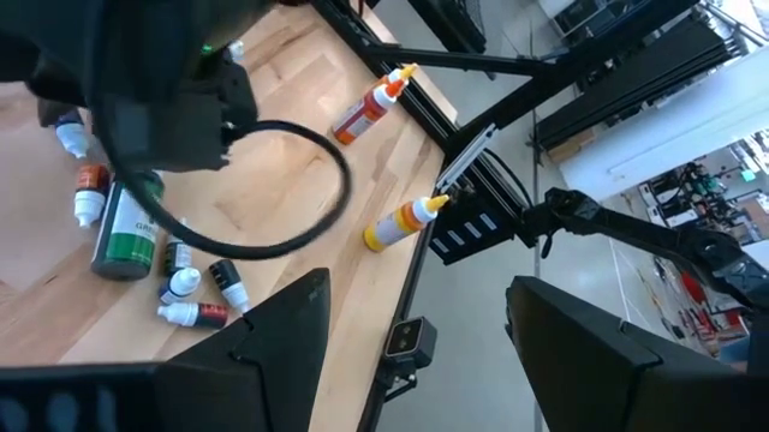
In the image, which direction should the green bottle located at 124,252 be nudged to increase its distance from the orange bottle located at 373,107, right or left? left
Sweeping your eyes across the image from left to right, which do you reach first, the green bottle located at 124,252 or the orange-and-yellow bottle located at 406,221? the green bottle
